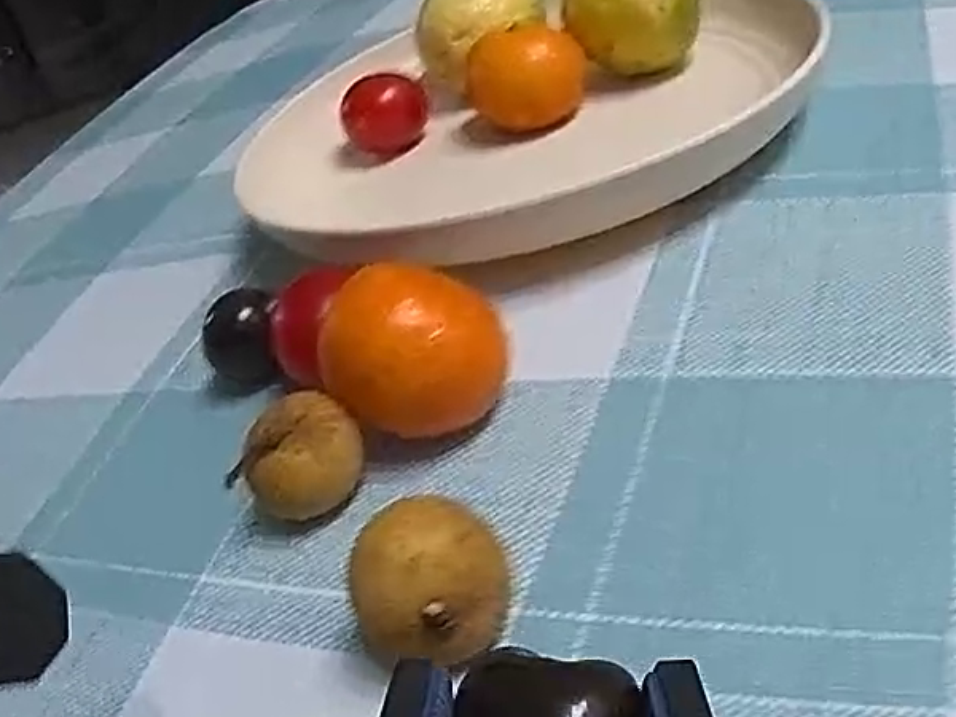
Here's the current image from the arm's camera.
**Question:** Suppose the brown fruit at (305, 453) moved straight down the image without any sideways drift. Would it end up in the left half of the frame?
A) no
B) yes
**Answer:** B

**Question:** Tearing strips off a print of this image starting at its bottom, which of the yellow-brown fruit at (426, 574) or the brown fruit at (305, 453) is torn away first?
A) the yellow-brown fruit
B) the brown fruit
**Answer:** A

